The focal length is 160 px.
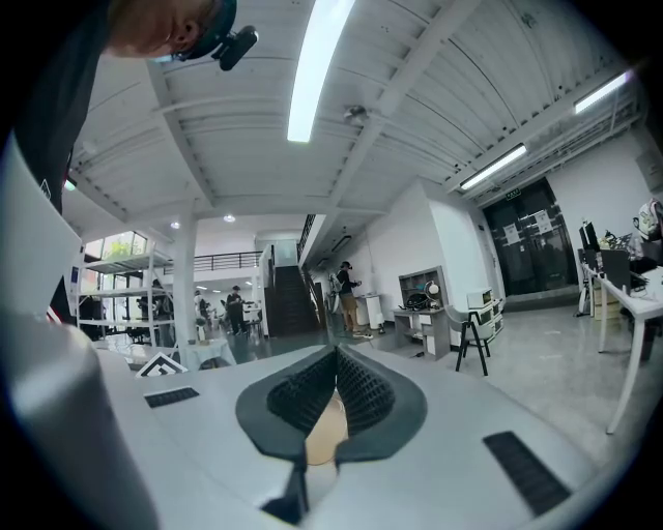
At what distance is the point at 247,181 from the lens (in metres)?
2.123

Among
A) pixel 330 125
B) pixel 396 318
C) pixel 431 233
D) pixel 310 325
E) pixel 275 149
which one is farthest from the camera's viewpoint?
pixel 310 325

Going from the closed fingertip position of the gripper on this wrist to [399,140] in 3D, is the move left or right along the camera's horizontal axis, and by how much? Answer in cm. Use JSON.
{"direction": "right", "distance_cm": 92.8}

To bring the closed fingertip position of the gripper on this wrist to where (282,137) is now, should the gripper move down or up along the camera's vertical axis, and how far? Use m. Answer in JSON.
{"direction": "up", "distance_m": 1.617}

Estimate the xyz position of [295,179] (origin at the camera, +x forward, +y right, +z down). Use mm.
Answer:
(2326, -612, -1410)

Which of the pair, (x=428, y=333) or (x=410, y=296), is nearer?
(x=428, y=333)

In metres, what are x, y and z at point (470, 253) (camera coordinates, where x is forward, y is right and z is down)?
(2.497, 2.710, -0.253)

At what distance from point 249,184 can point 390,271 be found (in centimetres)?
328.5

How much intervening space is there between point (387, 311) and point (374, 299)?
0.478 meters

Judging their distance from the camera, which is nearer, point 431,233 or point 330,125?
point 330,125

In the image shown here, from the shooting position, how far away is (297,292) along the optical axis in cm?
549.2

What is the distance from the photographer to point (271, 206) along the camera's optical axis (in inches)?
99.79

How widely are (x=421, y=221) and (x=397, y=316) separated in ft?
6.043

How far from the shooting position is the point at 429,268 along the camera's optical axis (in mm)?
2434

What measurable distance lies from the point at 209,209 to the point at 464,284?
4.536 m

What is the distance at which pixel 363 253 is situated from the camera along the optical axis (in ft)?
14.946

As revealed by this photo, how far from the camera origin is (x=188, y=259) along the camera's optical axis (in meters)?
1.965

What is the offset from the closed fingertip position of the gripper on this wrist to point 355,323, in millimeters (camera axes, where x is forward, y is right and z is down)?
(3548, 555, 1351)

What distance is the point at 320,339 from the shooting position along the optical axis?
3.222 m

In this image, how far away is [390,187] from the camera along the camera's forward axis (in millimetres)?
2861

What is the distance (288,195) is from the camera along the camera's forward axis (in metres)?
2.669

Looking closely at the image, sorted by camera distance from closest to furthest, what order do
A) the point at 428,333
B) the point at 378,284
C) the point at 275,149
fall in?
the point at 275,149
the point at 428,333
the point at 378,284

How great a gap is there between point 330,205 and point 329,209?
83mm

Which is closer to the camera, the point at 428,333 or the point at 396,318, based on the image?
the point at 428,333

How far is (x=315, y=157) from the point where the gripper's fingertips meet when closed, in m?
2.447

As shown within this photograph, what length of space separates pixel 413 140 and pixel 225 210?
3.173 metres

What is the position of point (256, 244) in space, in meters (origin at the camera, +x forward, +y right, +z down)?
(5.696, -2.991, -0.821)
